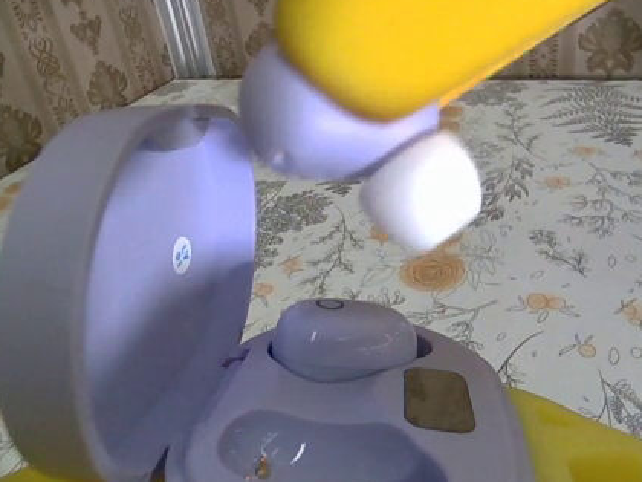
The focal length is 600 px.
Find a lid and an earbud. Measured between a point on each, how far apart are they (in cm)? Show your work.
Lid: pixel (127, 270), depth ~ 6.9 cm
Earbud: pixel (327, 340), depth ~ 7.9 cm
Offset across the image ~ 2.5 cm
Depth offset = 7.9 - 6.9 = 1.0 cm
Distance = sqrt(offset across the image**2 + depth offset**2) = sqrt(2.5**2 + 1.0**2) = 2.7 cm
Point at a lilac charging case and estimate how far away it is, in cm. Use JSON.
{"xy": [395, 470], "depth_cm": 6.2}
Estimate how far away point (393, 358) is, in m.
0.08
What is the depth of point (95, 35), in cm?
69.6
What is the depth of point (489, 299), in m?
0.34
